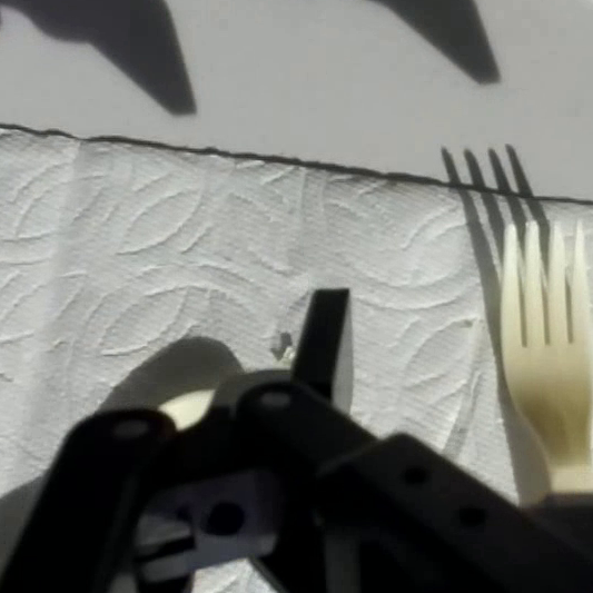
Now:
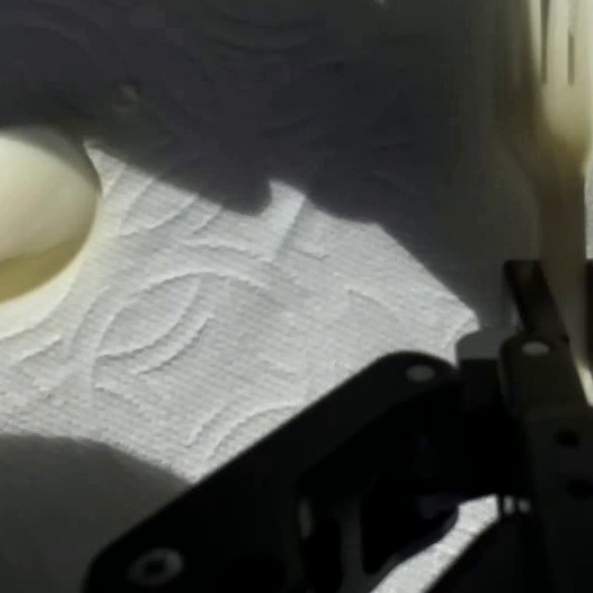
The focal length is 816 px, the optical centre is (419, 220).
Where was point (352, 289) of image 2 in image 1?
hidden
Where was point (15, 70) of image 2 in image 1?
[189, 330]
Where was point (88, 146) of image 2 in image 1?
hidden
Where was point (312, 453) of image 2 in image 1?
on the gripper
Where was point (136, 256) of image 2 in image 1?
hidden
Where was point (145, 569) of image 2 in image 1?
on the gripper
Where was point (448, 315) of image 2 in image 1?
hidden
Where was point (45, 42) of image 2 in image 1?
[214, 304]
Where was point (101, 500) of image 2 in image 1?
out of view
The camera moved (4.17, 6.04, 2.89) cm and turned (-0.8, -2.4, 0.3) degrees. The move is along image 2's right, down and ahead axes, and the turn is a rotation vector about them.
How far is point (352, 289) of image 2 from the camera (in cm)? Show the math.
In image 1: hidden, so can't triangulate
Estimated depth ≈ 18.3 cm
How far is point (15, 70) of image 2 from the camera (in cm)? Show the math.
In image 1: (189, 330)
Lens distortion: small
Without the rotation = (189, 330) rotated by (0.8, 2.4, -0.3) degrees = (226, 318)
Parallax in y = 318 - 70 = 248 px
Pixels from centre = 318 - 220 = 98 px
Depth = (focal length * move down - pixels from centre * move ahead) / parallax = (816 * 6.04 - 98 * 2.89) / 248 = (4928.64 - 283.22) / 248 = 4645.42 / 248 = 18.7 cm
